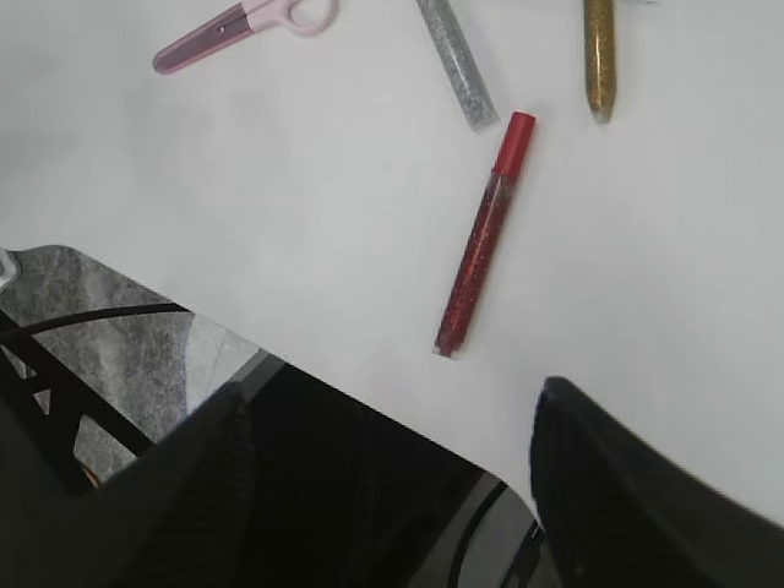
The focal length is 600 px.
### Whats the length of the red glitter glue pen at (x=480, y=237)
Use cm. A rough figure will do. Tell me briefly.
Looks like 13cm.

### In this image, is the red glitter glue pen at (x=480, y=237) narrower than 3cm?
Yes

